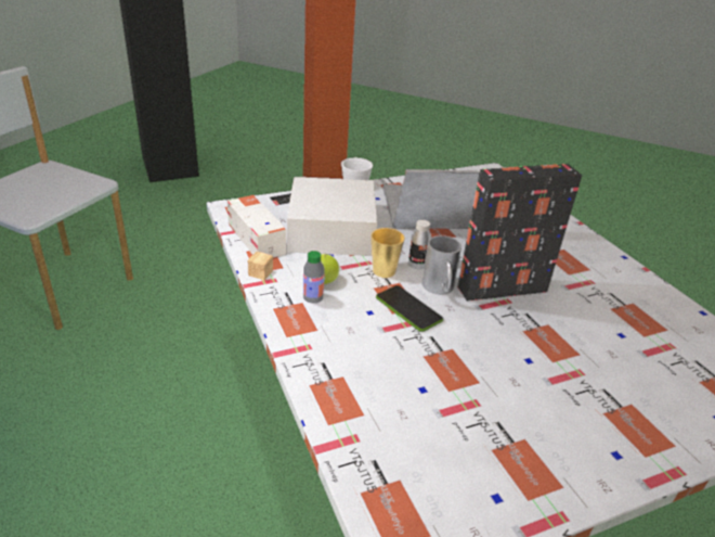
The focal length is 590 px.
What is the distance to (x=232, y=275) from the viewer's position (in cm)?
262.2

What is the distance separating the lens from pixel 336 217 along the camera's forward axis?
4.560 ft

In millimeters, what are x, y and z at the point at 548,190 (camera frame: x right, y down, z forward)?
(383, -157, 1192)

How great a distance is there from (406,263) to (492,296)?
0.723ft

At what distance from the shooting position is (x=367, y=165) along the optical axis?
1.704 metres

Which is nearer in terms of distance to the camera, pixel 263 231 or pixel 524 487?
pixel 524 487

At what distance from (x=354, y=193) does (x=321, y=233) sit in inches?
6.55

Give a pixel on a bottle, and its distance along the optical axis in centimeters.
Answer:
(313,278), 123.1 centimeters

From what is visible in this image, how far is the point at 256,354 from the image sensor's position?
2.214 m

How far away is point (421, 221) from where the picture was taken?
4.469ft

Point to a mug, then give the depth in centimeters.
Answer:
[441, 265], 128.0 centimeters

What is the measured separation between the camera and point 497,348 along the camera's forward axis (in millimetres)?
1188

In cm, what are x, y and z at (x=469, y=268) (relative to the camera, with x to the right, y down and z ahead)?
(24.1, -0.1, 127.8)

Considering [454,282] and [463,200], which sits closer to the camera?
[454,282]

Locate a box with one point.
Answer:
(256, 226)

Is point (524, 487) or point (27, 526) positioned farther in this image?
point (27, 526)

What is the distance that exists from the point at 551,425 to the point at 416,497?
29.0 centimetres

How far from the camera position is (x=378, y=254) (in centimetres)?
132.6

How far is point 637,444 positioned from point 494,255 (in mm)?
441

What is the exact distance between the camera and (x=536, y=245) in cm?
126.8
